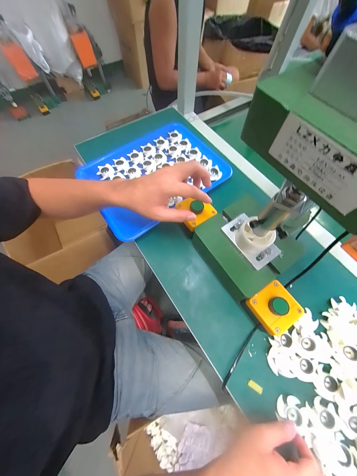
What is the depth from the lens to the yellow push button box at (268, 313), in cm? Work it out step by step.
Opposite edges: (260, 290), (290, 327)
Physical span across the line of sight ~ 8.5 cm
Span in the image = sqrt((290 - 260)**2 + (327 - 290)**2) = 48 px
Focal length ~ 170 px
Depth = focal length * physical span / span in the image = 170 * 8.5 / 48 = 30.1 cm
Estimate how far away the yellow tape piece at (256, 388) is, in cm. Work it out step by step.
Opposite edges: (247, 381), (262, 392)
Physical span across the line of sight ~ 3.0 cm
Span in the image = sqrt((262 - 247)**2 + (392 - 381)**2) = 19 px
Depth = focal length * physical span / span in the image = 170 * 3.0 / 19 = 26.8 cm
